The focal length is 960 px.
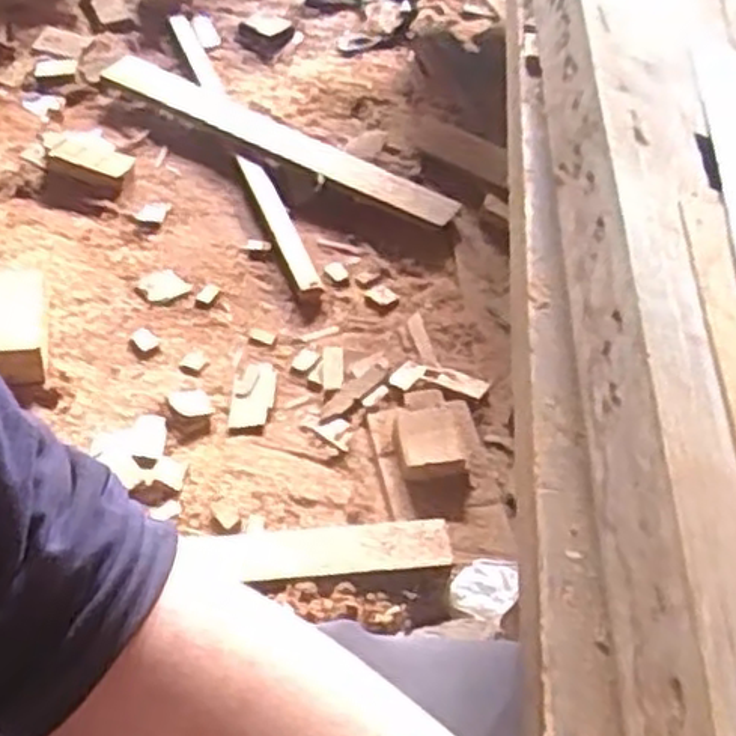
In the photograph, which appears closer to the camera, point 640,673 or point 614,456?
point 640,673

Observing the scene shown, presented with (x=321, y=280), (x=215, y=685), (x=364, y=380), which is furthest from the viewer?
(x=321, y=280)

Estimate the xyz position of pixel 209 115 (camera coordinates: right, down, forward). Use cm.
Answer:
(-19.8, -31.5, 119.0)

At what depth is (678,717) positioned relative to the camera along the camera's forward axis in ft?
1.239

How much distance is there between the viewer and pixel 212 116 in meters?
1.186

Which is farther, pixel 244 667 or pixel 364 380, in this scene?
pixel 364 380

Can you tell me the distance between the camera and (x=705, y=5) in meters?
0.754

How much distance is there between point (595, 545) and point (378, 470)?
0.391m

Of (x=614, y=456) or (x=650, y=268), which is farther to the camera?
(x=650, y=268)

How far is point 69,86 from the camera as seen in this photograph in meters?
1.246

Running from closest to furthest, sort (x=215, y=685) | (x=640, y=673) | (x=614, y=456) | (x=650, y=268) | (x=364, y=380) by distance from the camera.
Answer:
1. (x=215, y=685)
2. (x=640, y=673)
3. (x=614, y=456)
4. (x=650, y=268)
5. (x=364, y=380)

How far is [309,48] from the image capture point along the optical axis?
4.395 ft

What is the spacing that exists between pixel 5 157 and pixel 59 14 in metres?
0.308

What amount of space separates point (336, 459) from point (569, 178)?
357 millimetres

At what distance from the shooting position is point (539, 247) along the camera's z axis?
612 millimetres

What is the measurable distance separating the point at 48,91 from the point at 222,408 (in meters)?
0.600

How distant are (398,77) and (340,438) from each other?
573mm

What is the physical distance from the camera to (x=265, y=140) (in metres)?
1.146

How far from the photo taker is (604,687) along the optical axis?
0.428 m

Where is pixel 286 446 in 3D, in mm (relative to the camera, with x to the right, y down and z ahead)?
(-75, 72, 873)

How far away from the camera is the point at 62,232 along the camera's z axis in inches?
41.52

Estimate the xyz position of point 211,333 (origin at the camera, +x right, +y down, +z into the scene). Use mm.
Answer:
(-162, -36, 974)

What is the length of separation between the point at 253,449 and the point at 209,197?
0.367m
